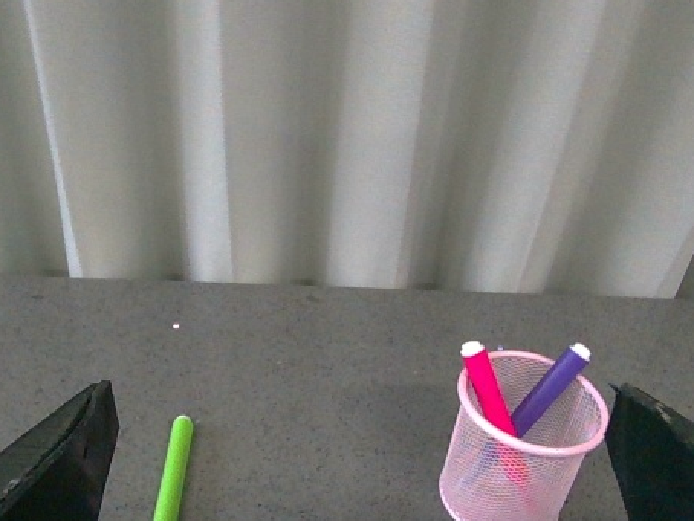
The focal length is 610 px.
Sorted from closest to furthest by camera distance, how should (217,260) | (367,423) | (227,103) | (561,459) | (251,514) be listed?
(561,459) → (251,514) → (367,423) → (227,103) → (217,260)

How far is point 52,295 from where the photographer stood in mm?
599

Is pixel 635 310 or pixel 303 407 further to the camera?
pixel 635 310

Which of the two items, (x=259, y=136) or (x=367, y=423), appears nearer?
(x=367, y=423)

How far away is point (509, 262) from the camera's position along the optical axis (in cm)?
65.4

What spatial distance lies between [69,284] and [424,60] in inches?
16.38

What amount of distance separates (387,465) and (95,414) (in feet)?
1.26

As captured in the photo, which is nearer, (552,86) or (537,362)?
(537,362)

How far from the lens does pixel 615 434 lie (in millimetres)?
100

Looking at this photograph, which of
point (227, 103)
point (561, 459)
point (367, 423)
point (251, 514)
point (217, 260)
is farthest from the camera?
point (217, 260)

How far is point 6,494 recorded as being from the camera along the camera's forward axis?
67mm

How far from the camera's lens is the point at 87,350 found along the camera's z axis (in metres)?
0.53

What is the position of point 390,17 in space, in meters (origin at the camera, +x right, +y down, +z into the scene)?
(0.036, -0.204, 0.522)

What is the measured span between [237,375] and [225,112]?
0.757 ft

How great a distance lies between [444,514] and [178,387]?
0.23 m

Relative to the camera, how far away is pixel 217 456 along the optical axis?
435mm

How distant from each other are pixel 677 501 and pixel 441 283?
0.62 m

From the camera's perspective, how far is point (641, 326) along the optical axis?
0.65 metres

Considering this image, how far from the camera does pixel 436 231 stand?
0.67 metres

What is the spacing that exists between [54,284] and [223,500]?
339 millimetres

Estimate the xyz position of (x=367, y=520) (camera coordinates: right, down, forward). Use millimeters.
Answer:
(14, 172, 400)

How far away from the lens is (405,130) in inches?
22.54

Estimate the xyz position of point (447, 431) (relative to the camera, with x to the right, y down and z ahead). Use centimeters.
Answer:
(7.8, 13.5, 48.1)
